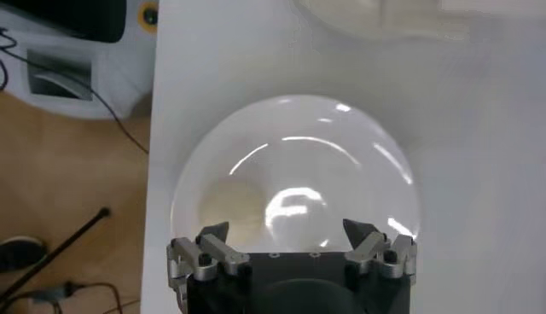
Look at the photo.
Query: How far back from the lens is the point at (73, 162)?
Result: 1023 mm.
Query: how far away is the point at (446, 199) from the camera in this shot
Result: 389 mm.
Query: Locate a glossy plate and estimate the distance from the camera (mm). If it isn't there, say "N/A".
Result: (358, 171), 361 mm
